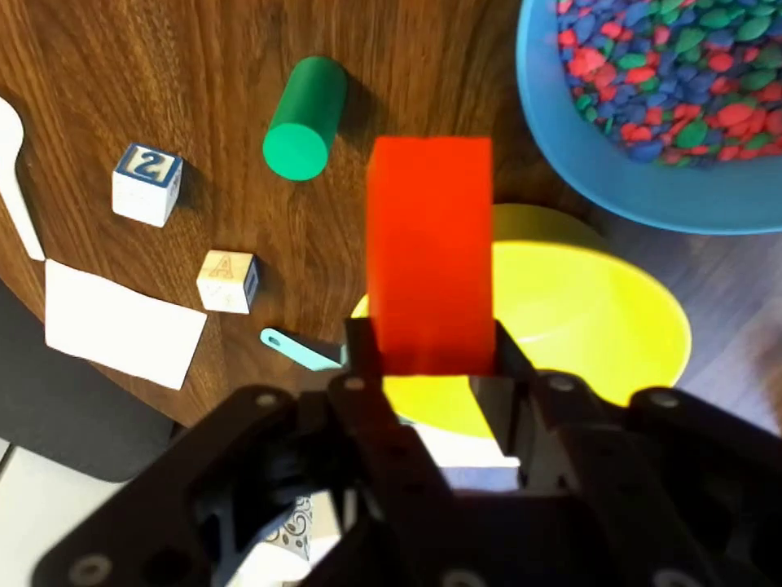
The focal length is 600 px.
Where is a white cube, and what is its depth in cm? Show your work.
Position in the image: (146, 187)
Endpoints: (134, 220), (157, 150)
Size in the image = √((157 - 134)² + (220 - 150)²) = 74 px
True size ≈ 4.2 cm
Distance = focal length · true size / size in the image = 600 · 4.2 / 74 = 34.1 cm
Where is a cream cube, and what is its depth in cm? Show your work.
Position in the image: (227, 282)
Endpoints: (225, 311), (230, 251)
Size in the image = √((230 - 225)² + (311 - 251)²) = 60 px
True size ≈ 4.0 cm
Distance = focal length · true size / size in the image = 600 · 4.0 / 60 = 40.0 cm
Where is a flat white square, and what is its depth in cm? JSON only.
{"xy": [121, 325], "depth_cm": 48.2}
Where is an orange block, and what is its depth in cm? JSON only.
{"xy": [430, 253], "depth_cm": 15.3}
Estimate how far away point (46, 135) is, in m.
0.350
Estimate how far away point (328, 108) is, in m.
0.264
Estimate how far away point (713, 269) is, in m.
0.340
